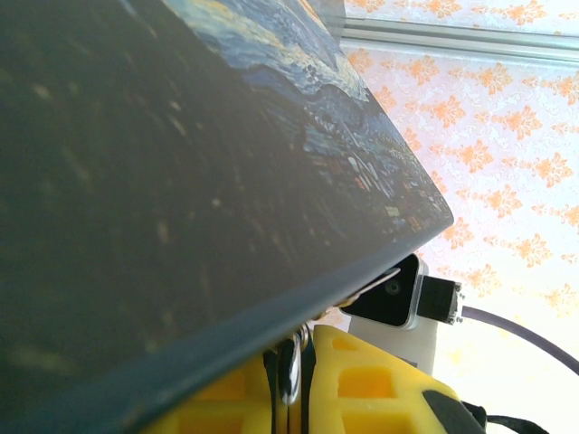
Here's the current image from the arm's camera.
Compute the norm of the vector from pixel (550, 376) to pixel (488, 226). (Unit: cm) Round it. 26
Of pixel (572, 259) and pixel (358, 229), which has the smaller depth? pixel (358, 229)
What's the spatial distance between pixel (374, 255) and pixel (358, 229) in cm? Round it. 1
